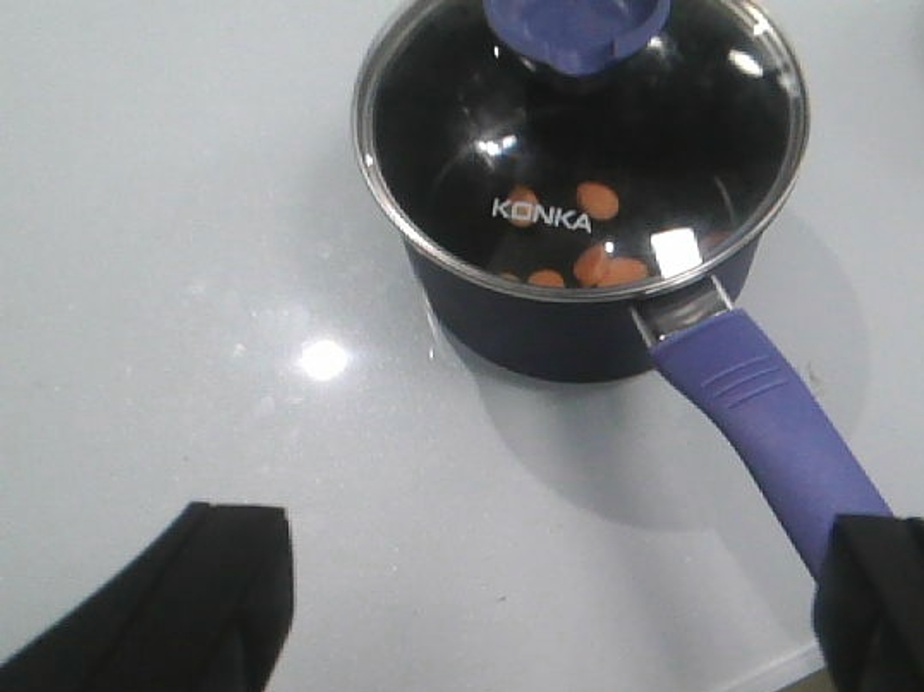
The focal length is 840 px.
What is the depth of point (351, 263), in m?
0.404
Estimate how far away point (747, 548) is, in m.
0.341
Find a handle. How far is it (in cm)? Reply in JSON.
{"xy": [718, 361], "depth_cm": 27.9}
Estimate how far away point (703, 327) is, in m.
0.293
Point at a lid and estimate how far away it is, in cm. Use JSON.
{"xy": [547, 184], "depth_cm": 36.2}
